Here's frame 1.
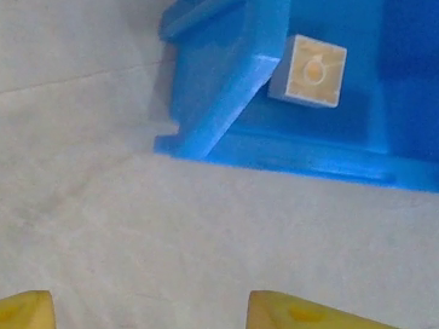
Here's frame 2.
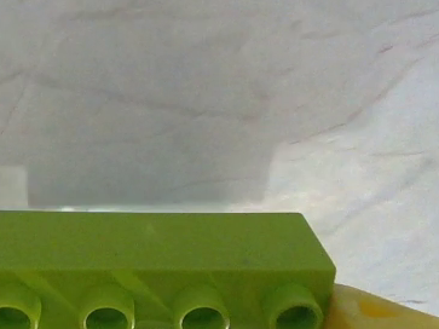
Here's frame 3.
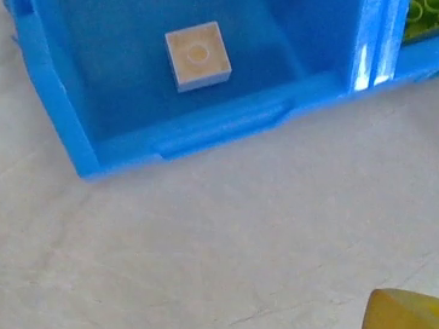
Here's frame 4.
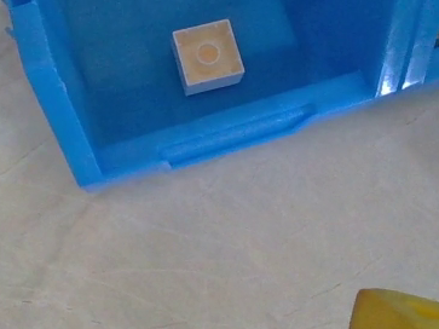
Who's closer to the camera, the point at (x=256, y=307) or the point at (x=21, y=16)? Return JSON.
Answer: {"result": "point at (x=21, y=16)"}
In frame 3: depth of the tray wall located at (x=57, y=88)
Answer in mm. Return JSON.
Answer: {"result_mm": 183}
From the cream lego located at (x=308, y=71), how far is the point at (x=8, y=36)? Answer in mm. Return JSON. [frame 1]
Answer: {"result_mm": 153}
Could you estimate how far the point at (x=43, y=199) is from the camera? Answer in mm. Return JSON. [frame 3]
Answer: {"result_mm": 277}
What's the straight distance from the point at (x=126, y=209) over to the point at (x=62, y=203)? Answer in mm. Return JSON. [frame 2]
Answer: {"result_mm": 17}
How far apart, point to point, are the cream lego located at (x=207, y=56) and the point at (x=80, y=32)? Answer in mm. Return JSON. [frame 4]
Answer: {"result_mm": 80}
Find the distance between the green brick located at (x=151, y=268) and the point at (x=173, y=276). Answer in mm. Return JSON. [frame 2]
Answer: {"result_mm": 4}
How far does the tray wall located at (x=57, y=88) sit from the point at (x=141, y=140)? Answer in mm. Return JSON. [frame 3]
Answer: {"result_mm": 59}
